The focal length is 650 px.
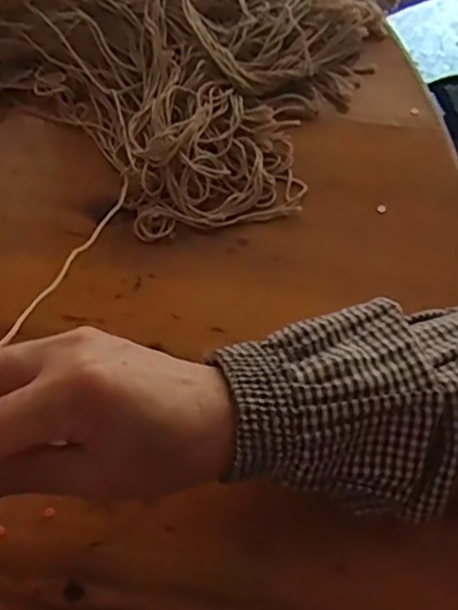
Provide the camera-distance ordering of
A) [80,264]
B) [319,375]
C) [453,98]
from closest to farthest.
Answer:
1. [319,375]
2. [80,264]
3. [453,98]

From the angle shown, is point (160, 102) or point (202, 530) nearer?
point (202, 530)

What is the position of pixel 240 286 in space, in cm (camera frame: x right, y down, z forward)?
(0.6, -1.0, 38.9)

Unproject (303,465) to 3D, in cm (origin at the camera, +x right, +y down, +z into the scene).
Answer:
(3.1, 6.6, 26.3)

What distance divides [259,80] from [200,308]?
169mm

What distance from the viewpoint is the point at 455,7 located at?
165.4cm

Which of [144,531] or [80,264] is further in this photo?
[80,264]

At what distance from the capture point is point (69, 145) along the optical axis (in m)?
0.44

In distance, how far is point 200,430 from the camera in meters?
0.24

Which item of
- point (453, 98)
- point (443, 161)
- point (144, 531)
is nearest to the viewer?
point (144, 531)

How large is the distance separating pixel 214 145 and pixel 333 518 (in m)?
0.24

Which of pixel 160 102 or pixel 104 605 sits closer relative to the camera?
pixel 104 605

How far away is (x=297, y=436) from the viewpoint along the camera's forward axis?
0.854ft

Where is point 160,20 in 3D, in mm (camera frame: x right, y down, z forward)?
(-47, -190, 450)

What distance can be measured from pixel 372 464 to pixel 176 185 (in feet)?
0.71

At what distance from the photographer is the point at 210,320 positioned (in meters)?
0.38

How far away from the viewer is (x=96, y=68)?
45.2cm

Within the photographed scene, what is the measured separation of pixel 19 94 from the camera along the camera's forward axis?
0.45 metres

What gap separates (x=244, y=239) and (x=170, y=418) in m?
0.19

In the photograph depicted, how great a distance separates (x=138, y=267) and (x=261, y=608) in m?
0.20

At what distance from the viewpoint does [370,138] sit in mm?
441

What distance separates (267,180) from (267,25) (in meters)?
0.12

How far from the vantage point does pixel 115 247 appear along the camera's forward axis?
15.55 inches
